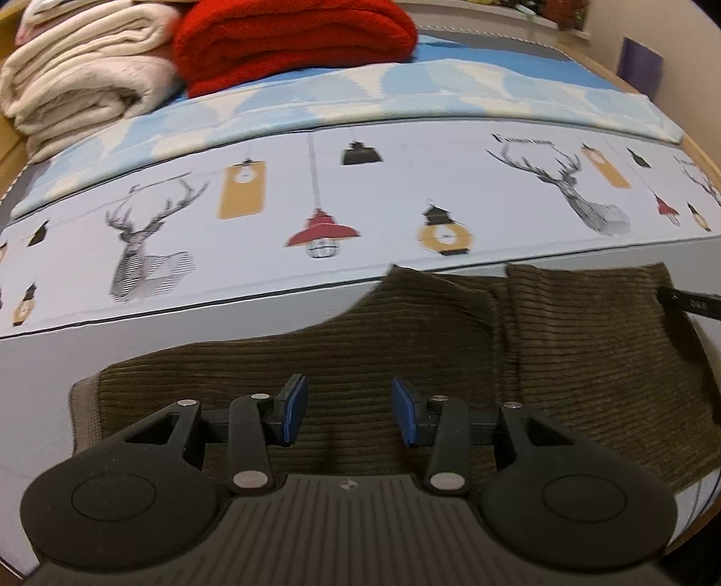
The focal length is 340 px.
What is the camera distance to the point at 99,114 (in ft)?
1.90

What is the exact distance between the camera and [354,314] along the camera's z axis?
28.0 centimetres

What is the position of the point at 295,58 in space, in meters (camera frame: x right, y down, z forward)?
(-0.135, -0.576, 0.637)

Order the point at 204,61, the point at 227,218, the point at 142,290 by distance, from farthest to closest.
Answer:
the point at 204,61, the point at 227,218, the point at 142,290

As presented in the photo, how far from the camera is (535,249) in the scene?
0.35 metres

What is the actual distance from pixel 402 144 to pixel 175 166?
38.1 centimetres

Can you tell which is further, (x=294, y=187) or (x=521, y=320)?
(x=294, y=187)

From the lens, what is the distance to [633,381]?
0.23 m

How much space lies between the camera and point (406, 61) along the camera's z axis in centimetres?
68.3

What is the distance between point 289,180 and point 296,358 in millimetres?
282

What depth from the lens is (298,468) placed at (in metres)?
0.23

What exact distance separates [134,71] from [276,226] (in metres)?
0.62

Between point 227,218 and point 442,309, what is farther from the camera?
point 227,218

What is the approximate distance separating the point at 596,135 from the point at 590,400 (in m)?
0.64

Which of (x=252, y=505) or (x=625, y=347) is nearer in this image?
(x=252, y=505)

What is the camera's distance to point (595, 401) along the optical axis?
22.7 cm

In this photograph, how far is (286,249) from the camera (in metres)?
0.36

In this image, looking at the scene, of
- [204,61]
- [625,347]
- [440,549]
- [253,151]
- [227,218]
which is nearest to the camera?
[440,549]

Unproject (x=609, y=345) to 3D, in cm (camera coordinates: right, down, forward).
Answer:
(24.3, 4.1, 24.8)

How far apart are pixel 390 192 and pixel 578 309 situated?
0.27 m

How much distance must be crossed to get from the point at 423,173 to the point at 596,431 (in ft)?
1.24

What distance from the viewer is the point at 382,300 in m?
0.28

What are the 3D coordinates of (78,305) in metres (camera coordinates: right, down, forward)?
(-0.365, 0.005, 0.338)
